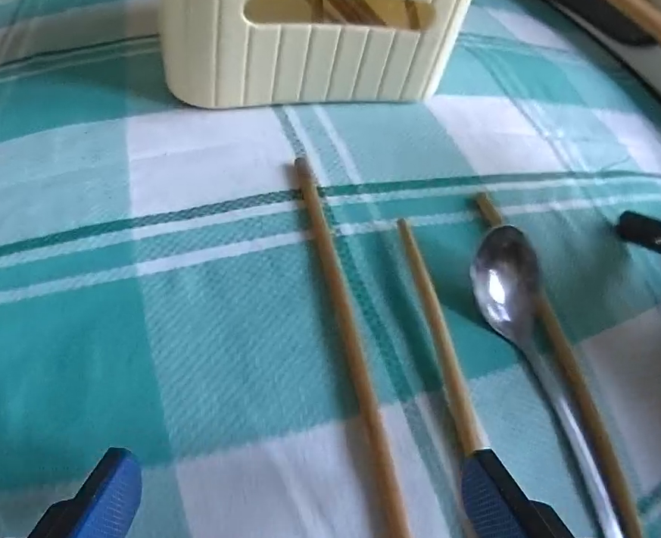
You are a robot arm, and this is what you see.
Q1. Compute the depth of point (472, 47) in camera coordinates. (in mm) Tell me briefly.
A1. Roughly 342 mm.

Q2. Quick one: depth of point (516, 223) in mm? Tell me briefly.
A2. 220 mm from the camera.

Q3. Could you estimate how far point (196, 45) is from the camera in mm? Tell me briefly.
A3. 197 mm or so.

Q4. What depth would a depth sensor at the camera report for point (322, 320) in mm? Tell me briefly.
A4. Close to 165 mm.

Q5. Point (481, 48) or point (207, 132): which one is nearer the camera? Answer in a sentence.
A5. The nearer one is point (207, 132).

